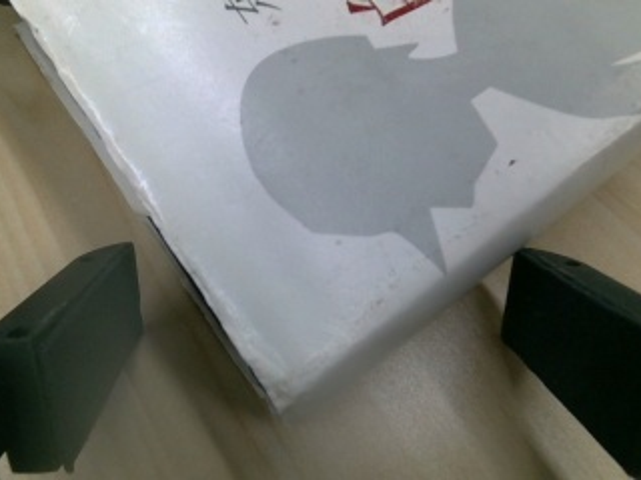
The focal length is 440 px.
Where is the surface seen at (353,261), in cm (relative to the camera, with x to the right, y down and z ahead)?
(0.6, 0.4, 7.6)

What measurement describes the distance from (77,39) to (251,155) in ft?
0.158

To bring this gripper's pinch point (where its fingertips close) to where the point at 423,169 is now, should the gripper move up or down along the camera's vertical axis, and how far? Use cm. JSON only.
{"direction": "up", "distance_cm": 2.2}

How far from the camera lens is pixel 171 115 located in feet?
0.274

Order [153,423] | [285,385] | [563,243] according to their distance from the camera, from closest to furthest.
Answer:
[285,385] → [153,423] → [563,243]

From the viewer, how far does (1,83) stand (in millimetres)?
126

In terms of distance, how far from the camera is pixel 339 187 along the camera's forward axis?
0.081 metres

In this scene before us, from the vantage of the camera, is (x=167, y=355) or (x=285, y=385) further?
(x=167, y=355)

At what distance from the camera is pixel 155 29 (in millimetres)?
90

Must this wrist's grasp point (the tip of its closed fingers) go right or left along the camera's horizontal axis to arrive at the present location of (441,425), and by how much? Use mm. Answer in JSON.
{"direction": "right", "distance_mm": 27}

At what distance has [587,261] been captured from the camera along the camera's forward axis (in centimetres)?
11.3

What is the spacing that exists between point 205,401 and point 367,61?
0.080 m

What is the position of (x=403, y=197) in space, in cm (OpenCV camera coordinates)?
(1.5, -0.8, 8.1)

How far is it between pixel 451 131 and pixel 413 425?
6.1cm

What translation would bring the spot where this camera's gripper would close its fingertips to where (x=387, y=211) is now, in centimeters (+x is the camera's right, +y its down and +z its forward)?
(1.3, -1.4, -3.3)

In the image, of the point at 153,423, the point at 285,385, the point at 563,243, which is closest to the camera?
the point at 285,385

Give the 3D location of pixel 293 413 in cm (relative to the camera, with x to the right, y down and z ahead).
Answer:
(-0.5, 3.2, 8.1)

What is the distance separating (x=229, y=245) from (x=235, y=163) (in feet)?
0.053

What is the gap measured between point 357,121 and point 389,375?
0.055 meters

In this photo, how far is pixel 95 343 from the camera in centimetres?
6.9

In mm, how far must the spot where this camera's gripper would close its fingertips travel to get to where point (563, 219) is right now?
65

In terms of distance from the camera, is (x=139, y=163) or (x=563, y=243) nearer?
(x=139, y=163)

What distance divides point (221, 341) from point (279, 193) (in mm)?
39

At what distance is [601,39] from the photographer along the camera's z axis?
0.097 metres

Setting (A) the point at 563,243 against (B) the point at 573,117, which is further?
(A) the point at 563,243

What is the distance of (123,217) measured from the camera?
4.32 inches

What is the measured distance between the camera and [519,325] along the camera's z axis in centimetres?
8.8
